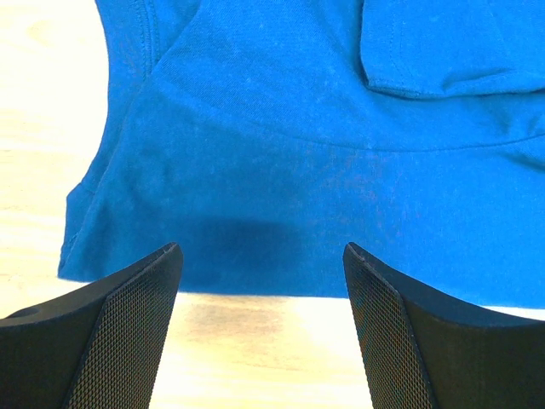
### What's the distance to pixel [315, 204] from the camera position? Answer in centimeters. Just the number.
18.2

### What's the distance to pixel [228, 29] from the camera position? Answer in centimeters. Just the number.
16.4

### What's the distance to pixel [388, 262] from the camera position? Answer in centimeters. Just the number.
19.4

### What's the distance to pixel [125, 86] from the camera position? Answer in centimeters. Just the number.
16.6

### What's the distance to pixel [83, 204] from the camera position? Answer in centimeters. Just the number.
17.1

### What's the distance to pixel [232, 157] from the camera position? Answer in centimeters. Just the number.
17.3

